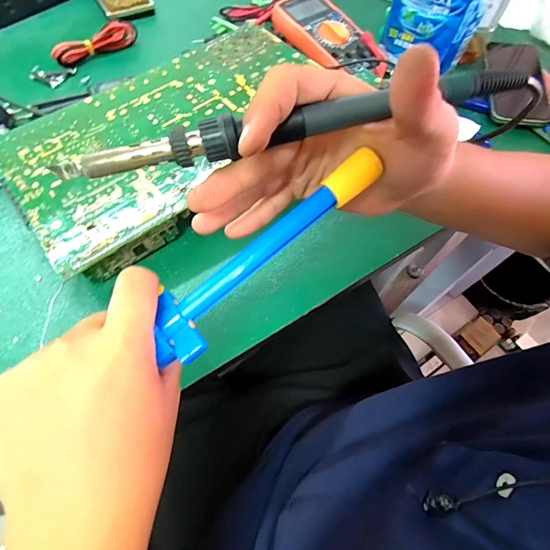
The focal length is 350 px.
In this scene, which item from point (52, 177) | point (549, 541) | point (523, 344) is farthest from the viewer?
point (523, 344)

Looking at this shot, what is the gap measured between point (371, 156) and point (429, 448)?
0.199m

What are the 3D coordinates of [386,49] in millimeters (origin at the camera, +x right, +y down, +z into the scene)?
(148, -299, 471)

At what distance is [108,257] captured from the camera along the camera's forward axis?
310 mm

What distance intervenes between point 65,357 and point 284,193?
15.0 cm

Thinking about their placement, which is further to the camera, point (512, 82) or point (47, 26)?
point (47, 26)

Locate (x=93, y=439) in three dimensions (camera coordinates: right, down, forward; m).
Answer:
(-0.077, 0.070, 0.151)

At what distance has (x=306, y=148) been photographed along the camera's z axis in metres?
0.199

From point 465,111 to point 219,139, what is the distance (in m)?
0.449

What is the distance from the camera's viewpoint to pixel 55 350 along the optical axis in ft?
0.504

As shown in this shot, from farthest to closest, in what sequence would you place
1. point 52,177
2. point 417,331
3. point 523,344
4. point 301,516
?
1. point 523,344
2. point 417,331
3. point 52,177
4. point 301,516

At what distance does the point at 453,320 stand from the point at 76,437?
100.8cm

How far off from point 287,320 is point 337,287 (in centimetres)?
5.9

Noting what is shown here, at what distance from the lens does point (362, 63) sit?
452 mm

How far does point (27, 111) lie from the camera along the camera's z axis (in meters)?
0.408

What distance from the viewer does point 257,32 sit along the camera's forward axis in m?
0.438

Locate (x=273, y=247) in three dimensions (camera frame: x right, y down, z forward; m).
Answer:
(-0.001, -0.016, 0.204)

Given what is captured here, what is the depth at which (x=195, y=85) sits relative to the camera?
40.0cm

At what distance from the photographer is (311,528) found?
27.0 centimetres

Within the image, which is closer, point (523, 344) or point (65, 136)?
point (65, 136)

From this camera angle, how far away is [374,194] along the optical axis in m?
0.221

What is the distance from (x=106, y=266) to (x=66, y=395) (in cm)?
18.6

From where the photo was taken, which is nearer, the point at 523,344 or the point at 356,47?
the point at 356,47
